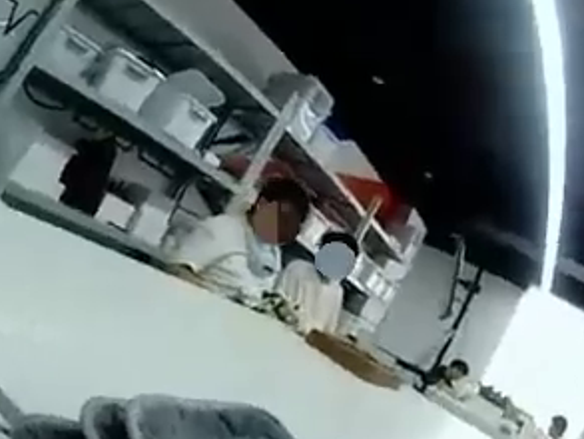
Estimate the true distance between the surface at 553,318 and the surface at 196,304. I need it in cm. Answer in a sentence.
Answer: That's roughly 577 centimeters.
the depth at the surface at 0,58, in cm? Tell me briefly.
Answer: Depth: 187 centimeters.
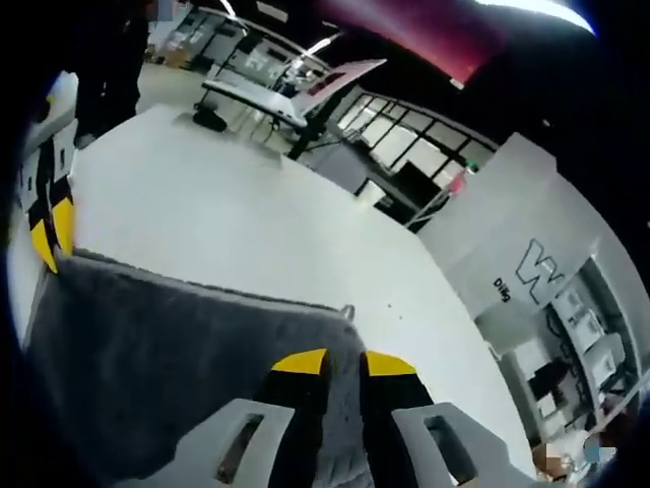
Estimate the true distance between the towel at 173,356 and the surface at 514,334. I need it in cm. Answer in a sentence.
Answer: That's roughly 177 centimeters.
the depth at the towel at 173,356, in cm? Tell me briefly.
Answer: Depth: 10 centimeters.
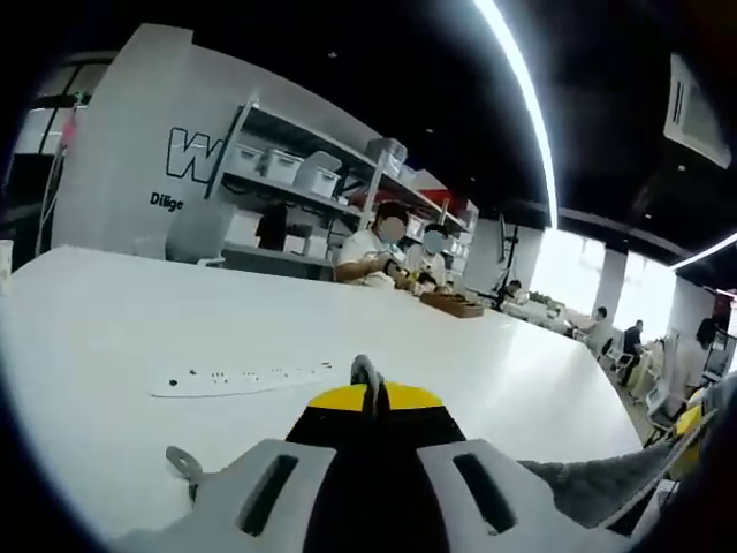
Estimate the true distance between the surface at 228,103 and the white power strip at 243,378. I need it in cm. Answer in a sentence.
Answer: That's roughly 265 centimeters.
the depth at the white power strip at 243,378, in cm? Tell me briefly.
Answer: Depth: 25 centimeters.
